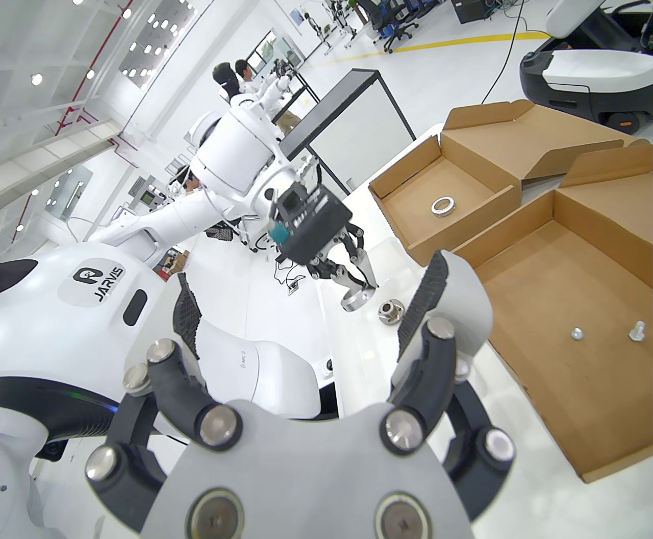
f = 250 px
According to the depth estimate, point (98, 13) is 3.69 metres from the camera.
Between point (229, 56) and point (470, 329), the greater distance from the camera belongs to point (229, 56).
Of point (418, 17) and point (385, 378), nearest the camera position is point (385, 378).
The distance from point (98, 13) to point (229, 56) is 2.24 metres.
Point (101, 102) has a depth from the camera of 4.98 metres.
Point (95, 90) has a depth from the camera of 4.71 metres.
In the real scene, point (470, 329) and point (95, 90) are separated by 7.39 metres, point to point.
